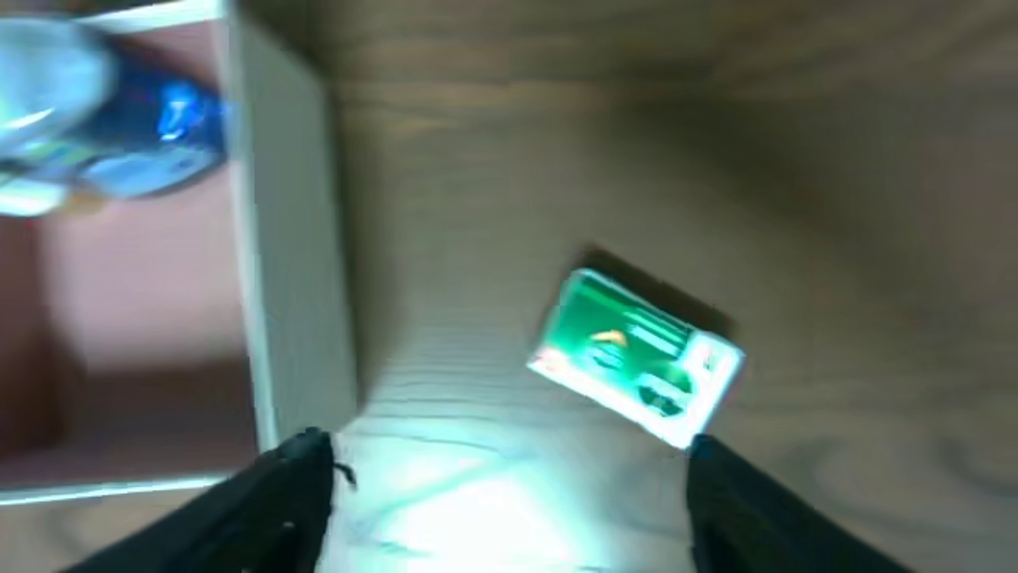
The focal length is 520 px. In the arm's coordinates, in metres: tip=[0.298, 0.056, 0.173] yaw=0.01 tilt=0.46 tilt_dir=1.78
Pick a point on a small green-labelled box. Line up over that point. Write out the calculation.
Small green-labelled box: pixel (621, 350)
Going straight down, the gripper lands at: (537, 361)
Gap right in the image ≈ 0.040 m
Gap up in the image ≈ 0.007 m
Image right, in the arm's axes = (cos(yaw), sin(yaw)) = (cos(0.01), sin(0.01)) = (1.000, 0.010)
Image up, in the arm's axes = (-sin(yaw), cos(yaw)) = (-0.010, 1.000)
Move = gap right × image right + gap up × image up = 0.040 × (1.000, 0.010) + 0.007 × (-0.010, 1.000) = (0.040, 0.007) m
Goal = tip + move = (0.298, 0.056) + (0.040, 0.007) = (0.338, 0.063) m
Distance to move = √(0.040² + 0.007²) = 0.041 m
Lined up already (within 0.02 m)? 0.041 ≥ 0.02, so no
